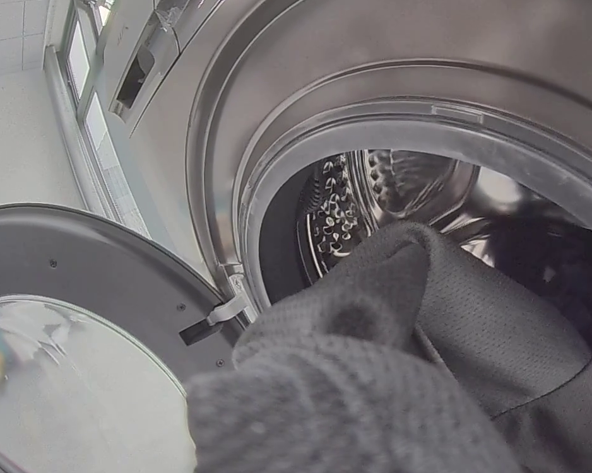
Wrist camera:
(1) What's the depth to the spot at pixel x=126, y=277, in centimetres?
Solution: 30.5
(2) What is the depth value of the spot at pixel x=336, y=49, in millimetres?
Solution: 139
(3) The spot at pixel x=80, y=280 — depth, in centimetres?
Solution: 29.7
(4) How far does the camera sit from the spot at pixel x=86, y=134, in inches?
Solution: 127.1
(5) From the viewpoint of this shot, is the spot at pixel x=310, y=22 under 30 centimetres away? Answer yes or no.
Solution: yes
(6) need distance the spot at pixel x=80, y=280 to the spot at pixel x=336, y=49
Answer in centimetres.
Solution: 30.4
